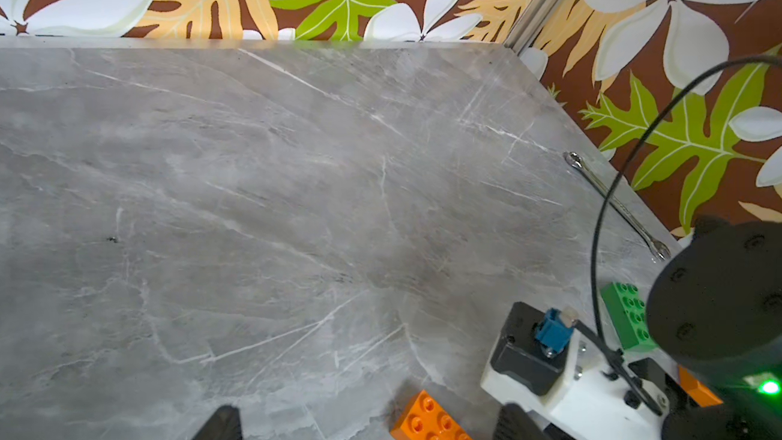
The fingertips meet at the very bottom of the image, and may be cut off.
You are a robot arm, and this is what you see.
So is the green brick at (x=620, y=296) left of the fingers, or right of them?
right
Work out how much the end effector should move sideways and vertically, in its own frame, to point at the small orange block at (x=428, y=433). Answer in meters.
right: 0.041 meters / down: 0.168 meters
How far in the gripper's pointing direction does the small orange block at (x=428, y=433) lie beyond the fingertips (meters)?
0.115 meters
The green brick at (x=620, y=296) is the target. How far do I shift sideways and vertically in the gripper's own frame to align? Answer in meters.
right: 0.267 meters / down: 0.189 meters
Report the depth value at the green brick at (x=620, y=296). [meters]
0.426 meters
